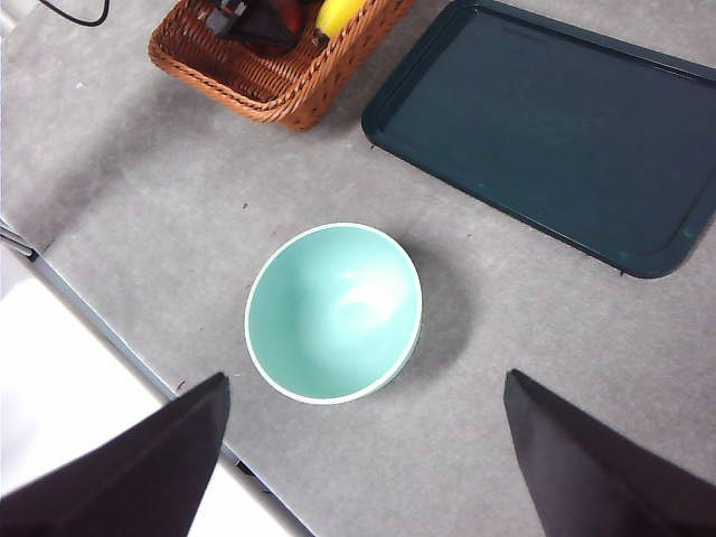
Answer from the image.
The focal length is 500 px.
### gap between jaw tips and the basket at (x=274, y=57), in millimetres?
438 millimetres

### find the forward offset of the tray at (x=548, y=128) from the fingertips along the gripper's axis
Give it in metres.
0.289 metres

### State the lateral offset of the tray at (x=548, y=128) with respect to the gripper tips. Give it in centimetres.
13.7 centimetres to the right

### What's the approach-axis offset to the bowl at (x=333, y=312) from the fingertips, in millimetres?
236 millimetres

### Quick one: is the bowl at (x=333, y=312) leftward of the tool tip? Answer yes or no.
yes

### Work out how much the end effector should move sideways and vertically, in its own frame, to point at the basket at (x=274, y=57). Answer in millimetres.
88 millimetres to the left / 84 millimetres up

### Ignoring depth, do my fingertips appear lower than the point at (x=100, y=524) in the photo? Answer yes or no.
no

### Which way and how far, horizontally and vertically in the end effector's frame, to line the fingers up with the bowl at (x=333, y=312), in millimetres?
25 millimetres to the left / 97 millimetres down

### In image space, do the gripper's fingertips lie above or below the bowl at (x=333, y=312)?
below

